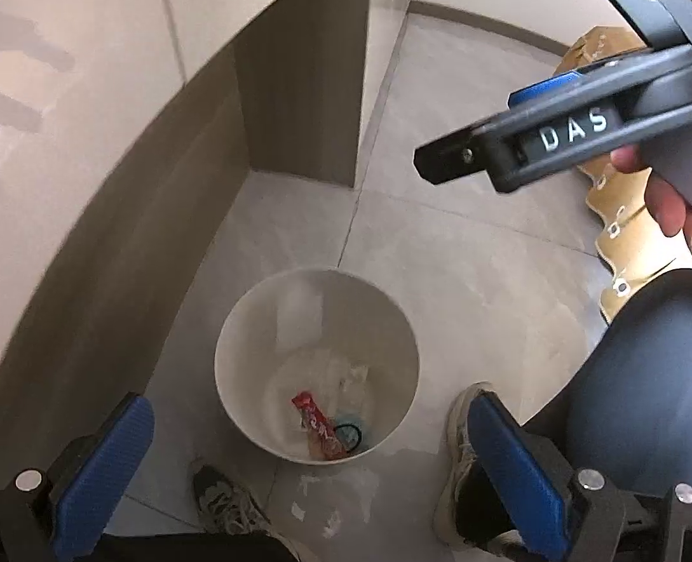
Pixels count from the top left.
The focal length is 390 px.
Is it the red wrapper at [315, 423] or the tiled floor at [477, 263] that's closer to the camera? The red wrapper is nearer the lens.
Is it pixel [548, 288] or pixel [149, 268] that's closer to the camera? Pixel [149, 268] is nearer the lens.
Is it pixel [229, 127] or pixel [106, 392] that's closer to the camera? Pixel [106, 392] is nearer the lens.
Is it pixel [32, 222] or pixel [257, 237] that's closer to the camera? Pixel [32, 222] is nearer the lens.
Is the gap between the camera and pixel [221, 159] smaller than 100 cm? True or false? true
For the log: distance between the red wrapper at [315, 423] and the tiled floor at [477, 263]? It's about 49.5 cm.
